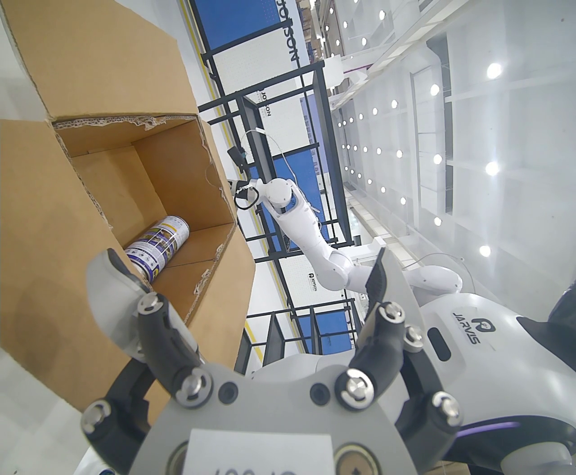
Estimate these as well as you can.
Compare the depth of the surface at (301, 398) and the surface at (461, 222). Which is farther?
surface at (461, 222)
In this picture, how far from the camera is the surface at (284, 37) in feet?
8.0
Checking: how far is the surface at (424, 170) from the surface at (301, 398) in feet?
19.0
